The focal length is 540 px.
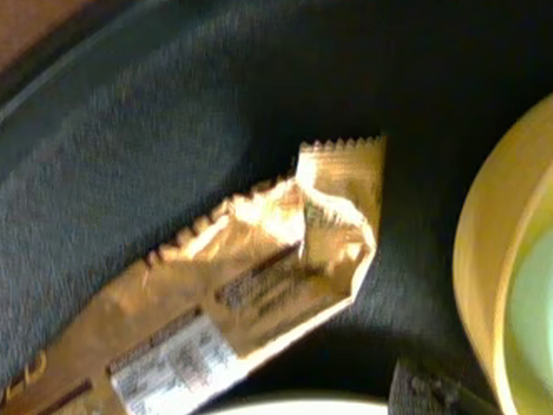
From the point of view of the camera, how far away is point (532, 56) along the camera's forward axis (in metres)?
0.155

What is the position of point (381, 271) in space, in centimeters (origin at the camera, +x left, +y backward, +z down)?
(-3.0, -16.4, 1.9)

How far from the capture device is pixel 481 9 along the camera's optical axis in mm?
150

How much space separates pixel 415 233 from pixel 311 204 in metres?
0.035

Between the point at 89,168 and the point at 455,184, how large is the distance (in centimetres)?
10.3

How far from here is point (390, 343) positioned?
0.554 ft

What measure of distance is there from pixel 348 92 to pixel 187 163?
1.88 inches

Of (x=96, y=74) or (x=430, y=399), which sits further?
(x=96, y=74)

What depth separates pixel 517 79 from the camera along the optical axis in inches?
6.12

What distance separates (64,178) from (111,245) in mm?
23

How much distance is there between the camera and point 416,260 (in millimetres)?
164

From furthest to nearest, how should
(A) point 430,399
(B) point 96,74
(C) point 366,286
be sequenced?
(C) point 366,286 → (B) point 96,74 → (A) point 430,399

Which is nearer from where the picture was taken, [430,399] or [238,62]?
[430,399]

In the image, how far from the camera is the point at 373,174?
0.501ft

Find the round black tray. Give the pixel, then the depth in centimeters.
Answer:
[81,96], 13.9 centimeters

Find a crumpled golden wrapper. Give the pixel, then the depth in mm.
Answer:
(213, 305), 143 mm

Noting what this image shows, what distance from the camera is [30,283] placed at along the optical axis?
151 millimetres

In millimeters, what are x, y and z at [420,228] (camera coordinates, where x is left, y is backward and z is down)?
(-40, -162, 6)

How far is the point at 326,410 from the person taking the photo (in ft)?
0.522
